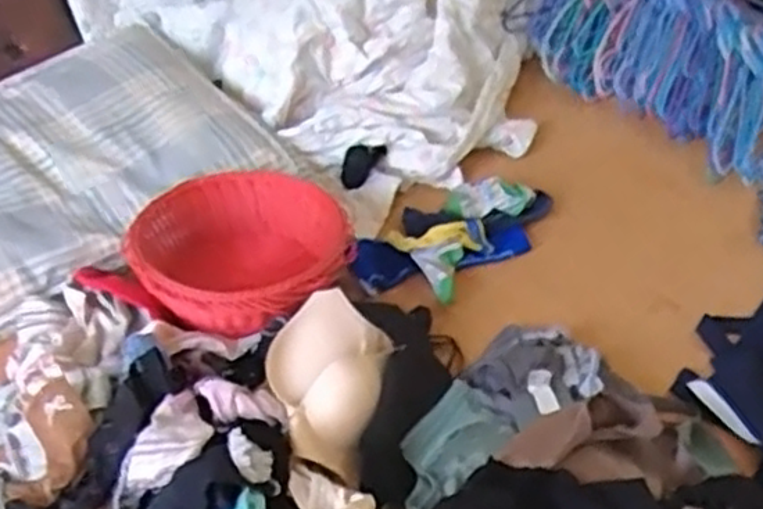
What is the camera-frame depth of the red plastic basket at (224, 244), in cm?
118.7
